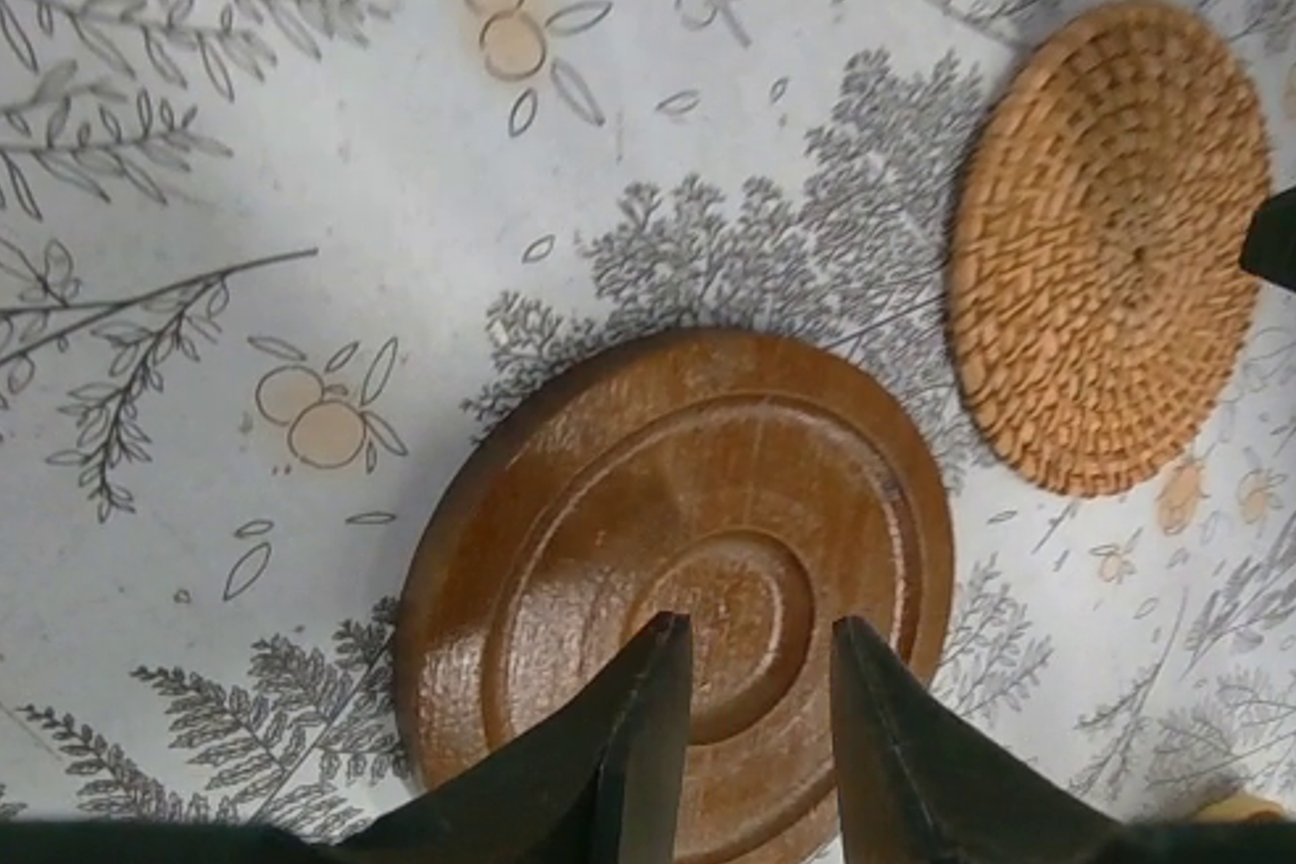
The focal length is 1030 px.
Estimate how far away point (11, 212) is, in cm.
11.7
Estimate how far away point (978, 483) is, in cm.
22.3
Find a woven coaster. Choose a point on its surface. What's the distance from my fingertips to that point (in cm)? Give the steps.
Where the fingertips would meet: pixel (755, 627), depth ≈ 14.9 cm
Woven coaster: pixel (1118, 183), depth ≈ 21.8 cm
Ahead = object depth - fingertip depth = 21.8 - 14.9 = 6.9 cm
Right of the fingertips ≈ 7.6 cm
Down from the fingertips ≈ -8.6 cm
Straight-line distance = √(ahead² + right² + down²) = √(6.9² + 7.6² + (-8.6)²) = 13.4 cm
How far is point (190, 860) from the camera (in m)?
0.03
